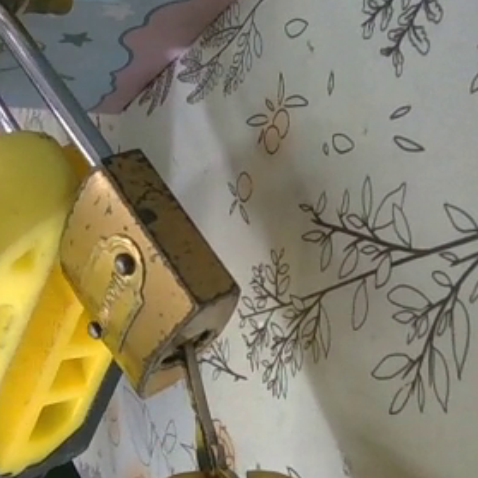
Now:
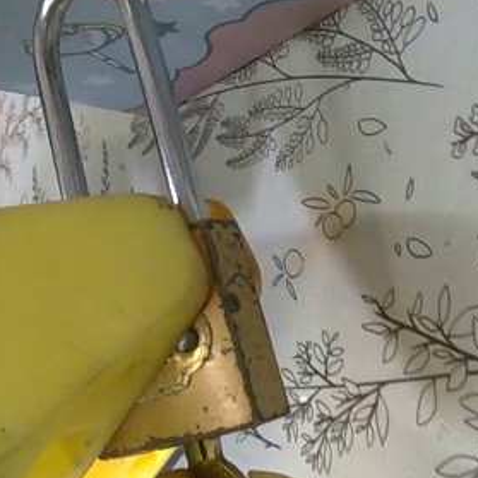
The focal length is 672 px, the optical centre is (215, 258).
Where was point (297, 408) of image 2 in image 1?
[256, 335]
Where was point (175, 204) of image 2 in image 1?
moved
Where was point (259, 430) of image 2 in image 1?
[229, 364]
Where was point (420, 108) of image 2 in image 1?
out of view
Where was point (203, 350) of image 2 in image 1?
moved
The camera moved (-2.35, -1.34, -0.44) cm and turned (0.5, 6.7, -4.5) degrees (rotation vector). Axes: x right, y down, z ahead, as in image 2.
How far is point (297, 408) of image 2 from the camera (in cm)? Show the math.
Match in image 1: (256, 335)
Lens distortion: small
Corrected for the turn = (256, 335) rotated by (-0.5, -6.7, 4.5) degrees = (171, 341)
Shift in x = 171 - 297 = -126 px
Pixels from centre = 171 - 215 = -44 px
Depth = (focal length · move right - pixels from centre · move ahead) / shift = (672 · (-2.35) - (-44) · (-0.44)) / (-126) = (-1579.2 - 19.36) / (-126) = -1598.56 / (-126) = 12.7 cm
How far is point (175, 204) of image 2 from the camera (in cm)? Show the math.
Match in image 1: it moved, so can't triangulate
Depth by eye ≈ 8.6 cm
